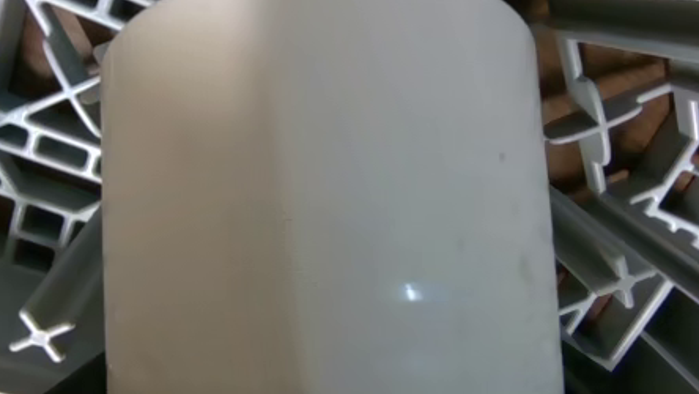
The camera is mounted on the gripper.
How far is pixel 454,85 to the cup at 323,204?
2.3 centimetres
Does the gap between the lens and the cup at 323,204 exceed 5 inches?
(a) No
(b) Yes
a
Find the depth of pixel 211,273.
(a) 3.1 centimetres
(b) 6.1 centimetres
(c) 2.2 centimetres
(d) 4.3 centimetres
b
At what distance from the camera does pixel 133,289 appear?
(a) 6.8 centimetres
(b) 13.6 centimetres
a
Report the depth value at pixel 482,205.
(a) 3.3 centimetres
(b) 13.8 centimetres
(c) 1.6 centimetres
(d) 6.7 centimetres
d
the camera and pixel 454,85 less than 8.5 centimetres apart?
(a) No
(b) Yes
b
